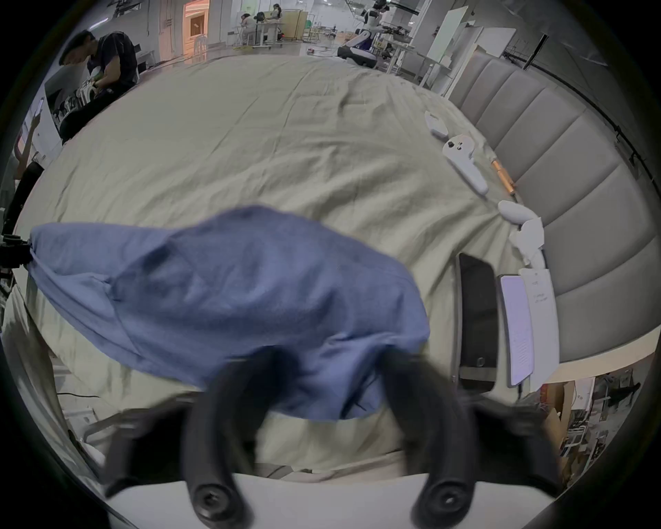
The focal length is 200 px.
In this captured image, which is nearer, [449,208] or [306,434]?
[306,434]

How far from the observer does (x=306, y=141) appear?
0.239 meters

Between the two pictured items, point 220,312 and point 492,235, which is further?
point 492,235

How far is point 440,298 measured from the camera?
18.6 cm

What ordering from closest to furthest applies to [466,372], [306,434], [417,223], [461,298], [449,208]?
[306,434]
[466,372]
[461,298]
[417,223]
[449,208]

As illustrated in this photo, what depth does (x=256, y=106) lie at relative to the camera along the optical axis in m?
0.263

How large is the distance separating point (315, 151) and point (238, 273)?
0.183 metres

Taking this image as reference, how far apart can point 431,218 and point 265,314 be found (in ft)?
0.746

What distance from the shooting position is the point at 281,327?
6.94 inches

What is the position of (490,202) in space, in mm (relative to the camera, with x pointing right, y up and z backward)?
(323, 127, -296)

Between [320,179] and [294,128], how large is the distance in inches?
4.84

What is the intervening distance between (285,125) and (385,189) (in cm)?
18.5

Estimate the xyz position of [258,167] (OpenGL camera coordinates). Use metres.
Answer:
(-0.086, 0.117, -0.205)

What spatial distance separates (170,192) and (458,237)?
368 mm

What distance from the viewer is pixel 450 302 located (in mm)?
186

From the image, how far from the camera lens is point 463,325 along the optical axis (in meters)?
0.173

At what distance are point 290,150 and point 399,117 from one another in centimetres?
30.2

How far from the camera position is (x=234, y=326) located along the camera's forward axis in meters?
0.167

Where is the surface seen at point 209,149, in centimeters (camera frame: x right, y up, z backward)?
(-16.6, 15.8, -20.4)

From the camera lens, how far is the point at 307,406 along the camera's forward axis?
152 millimetres

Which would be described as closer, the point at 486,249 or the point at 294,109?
the point at 486,249

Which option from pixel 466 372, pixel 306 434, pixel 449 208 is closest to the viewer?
pixel 306 434

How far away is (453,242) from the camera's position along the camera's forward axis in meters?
0.221
